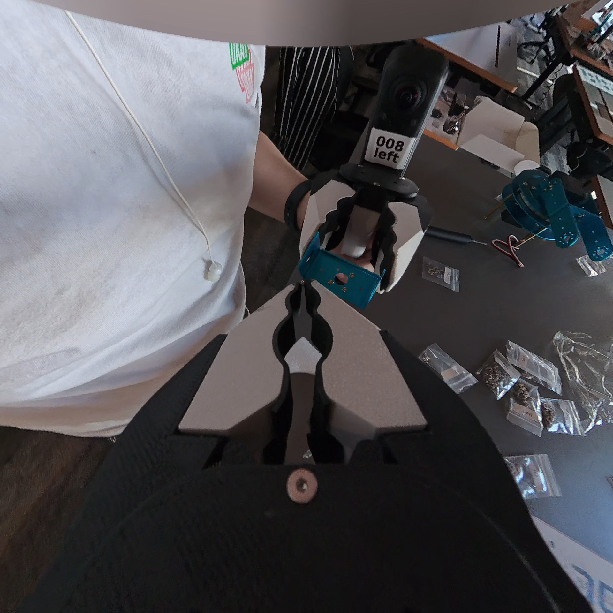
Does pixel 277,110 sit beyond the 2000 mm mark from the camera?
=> no
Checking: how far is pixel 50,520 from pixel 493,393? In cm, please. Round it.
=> 143 cm
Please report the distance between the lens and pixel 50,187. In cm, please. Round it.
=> 13 cm
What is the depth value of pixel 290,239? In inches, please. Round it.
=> 67 in
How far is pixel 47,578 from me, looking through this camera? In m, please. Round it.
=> 0.04 m
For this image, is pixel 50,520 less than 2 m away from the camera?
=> yes
